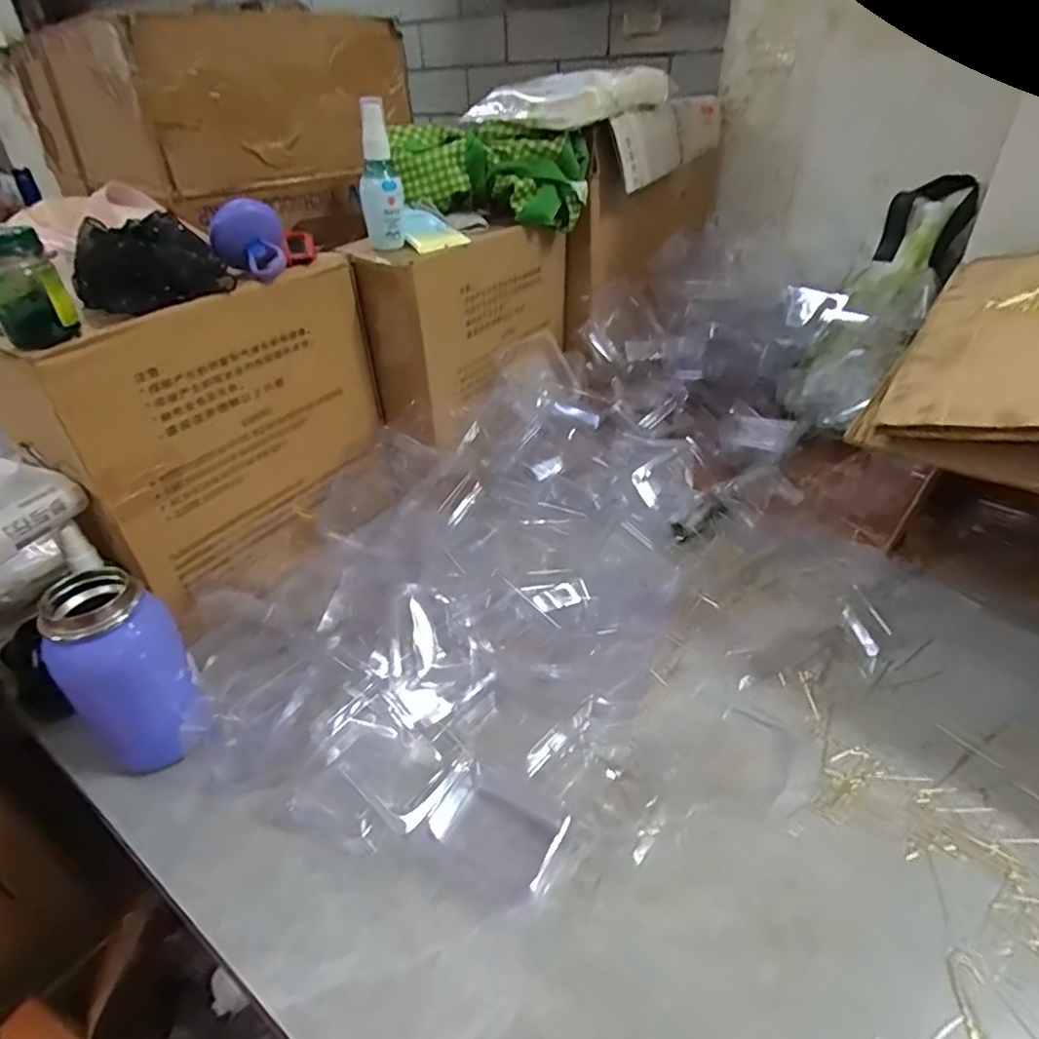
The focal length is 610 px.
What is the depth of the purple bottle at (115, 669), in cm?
41.9
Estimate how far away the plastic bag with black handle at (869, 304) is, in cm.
74.9
